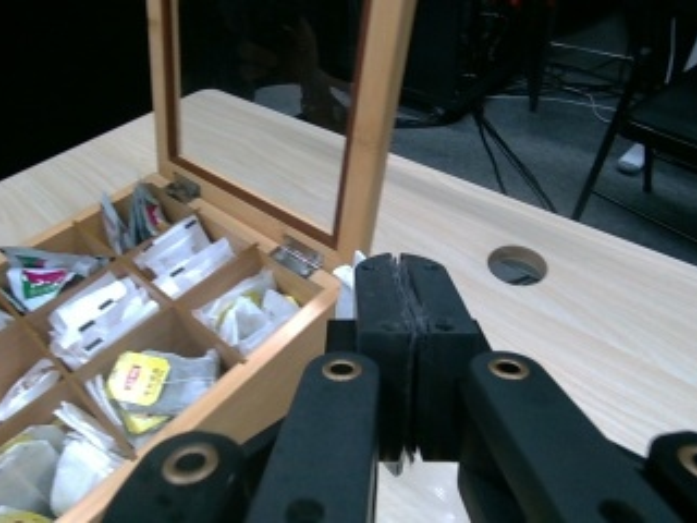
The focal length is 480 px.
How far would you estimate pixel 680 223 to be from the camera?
134.4 centimetres

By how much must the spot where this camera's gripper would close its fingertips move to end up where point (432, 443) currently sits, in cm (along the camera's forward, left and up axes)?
(-3.3, -0.4, -2.4)

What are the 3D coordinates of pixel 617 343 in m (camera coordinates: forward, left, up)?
(0.341, -0.196, -0.060)

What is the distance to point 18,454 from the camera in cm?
24.7

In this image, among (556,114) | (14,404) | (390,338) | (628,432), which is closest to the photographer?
(390,338)

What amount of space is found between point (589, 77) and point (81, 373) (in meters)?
2.312

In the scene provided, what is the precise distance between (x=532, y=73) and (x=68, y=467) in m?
1.783

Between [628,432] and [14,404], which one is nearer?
[14,404]

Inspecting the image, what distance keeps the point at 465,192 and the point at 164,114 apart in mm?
293

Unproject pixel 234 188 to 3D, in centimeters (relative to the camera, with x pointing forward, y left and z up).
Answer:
(36.0, 8.6, 5.5)

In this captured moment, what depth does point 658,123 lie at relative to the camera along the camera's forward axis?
3.170 ft

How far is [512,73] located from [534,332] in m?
1.976

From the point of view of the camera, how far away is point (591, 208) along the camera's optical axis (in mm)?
1416

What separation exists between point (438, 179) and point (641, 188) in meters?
1.277

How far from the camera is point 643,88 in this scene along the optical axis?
1.069 meters

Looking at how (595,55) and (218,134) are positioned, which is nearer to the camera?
(218,134)

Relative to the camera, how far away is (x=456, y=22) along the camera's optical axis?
1.569 m

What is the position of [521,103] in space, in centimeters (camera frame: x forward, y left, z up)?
(192.8, -71.2, 64.9)

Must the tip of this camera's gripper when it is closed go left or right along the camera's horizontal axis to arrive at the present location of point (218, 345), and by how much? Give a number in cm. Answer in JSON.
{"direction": "left", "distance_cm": 8.6}

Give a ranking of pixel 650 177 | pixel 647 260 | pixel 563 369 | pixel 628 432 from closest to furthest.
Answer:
pixel 628 432 → pixel 563 369 → pixel 647 260 → pixel 650 177

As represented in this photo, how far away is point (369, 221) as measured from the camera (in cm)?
28.4

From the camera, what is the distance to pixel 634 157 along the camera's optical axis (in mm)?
1532

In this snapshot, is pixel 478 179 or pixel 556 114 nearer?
pixel 478 179

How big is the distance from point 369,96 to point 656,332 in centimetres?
27.6

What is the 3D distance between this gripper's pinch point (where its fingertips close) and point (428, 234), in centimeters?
34.1

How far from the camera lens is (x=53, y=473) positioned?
0.853 ft

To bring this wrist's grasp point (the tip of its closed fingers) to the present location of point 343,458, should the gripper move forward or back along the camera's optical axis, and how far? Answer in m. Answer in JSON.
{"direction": "back", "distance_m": 0.059}
